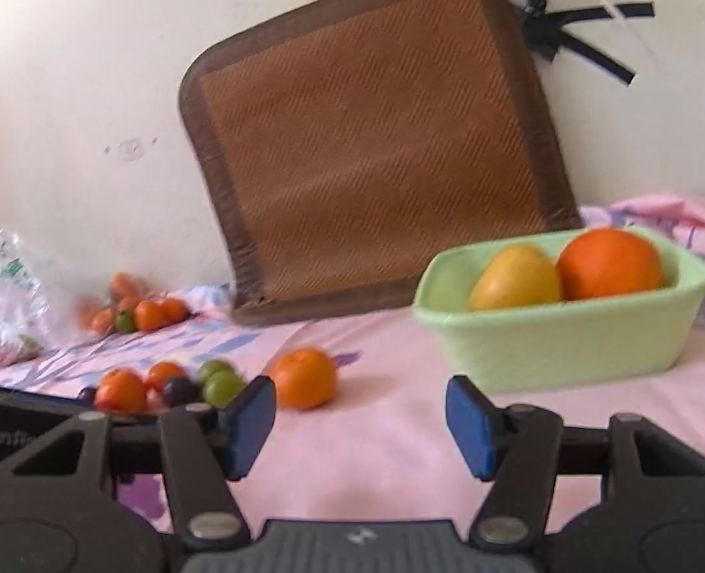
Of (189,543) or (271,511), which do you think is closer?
(189,543)

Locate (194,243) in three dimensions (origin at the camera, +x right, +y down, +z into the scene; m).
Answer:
(-0.197, -0.053, 0.583)

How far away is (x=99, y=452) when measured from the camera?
2.84 inches

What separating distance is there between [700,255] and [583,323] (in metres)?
0.290

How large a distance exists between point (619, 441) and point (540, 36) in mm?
484

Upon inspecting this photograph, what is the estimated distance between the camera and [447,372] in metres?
0.294

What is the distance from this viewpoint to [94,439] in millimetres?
76

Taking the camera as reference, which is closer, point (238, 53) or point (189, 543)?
point (189, 543)

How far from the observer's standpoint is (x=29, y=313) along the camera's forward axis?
50.6 centimetres

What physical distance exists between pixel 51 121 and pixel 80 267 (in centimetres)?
21.4

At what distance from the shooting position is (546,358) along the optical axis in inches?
9.22

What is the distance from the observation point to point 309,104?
49.2cm

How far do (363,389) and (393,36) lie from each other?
0.355m

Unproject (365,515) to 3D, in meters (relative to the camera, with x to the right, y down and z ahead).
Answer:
(0.005, 0.096, 0.189)

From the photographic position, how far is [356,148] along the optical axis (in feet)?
1.631

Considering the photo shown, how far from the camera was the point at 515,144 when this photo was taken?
45.8 centimetres

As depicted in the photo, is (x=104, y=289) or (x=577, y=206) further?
(x=104, y=289)
